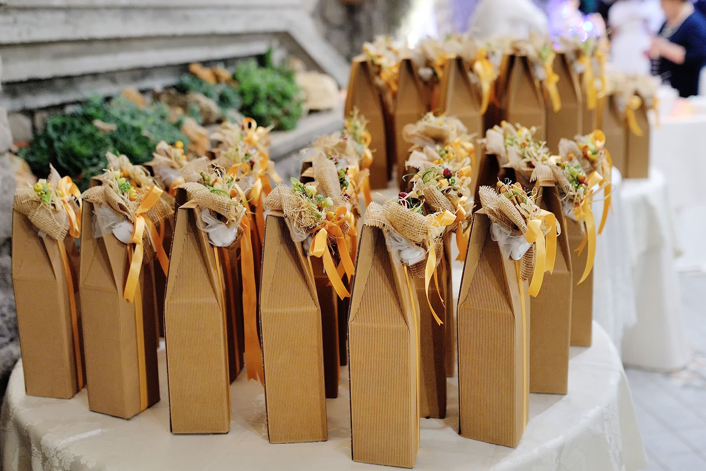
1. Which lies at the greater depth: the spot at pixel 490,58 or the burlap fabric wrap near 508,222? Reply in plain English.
Given the spot at pixel 490,58 and the burlap fabric wrap near 508,222, the farther one from the lens is the spot at pixel 490,58.
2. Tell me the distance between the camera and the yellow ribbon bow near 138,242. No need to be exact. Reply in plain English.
The depth of the yellow ribbon bow near 138,242 is 1.5 metres.
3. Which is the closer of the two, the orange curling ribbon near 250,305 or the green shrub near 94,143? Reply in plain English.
The nearer to the camera, of the orange curling ribbon near 250,305 and the green shrub near 94,143, is the orange curling ribbon.
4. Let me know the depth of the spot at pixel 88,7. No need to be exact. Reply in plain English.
From the viewpoint of this photo, the spot at pixel 88,7 is 3.0 metres away.
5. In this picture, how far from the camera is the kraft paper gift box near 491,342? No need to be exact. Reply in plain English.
The kraft paper gift box near 491,342 has a depth from the camera of 1.4 metres.
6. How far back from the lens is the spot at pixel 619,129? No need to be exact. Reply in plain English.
From the viewpoint of this photo, the spot at pixel 619,129 is 2.5 metres away.
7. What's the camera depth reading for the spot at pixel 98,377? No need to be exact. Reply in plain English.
The spot at pixel 98,377 appears at a camera distance of 1.6 metres.
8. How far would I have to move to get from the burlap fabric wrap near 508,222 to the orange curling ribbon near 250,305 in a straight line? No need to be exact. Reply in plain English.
From the burlap fabric wrap near 508,222 to the orange curling ribbon near 250,305 it is 0.5 metres.
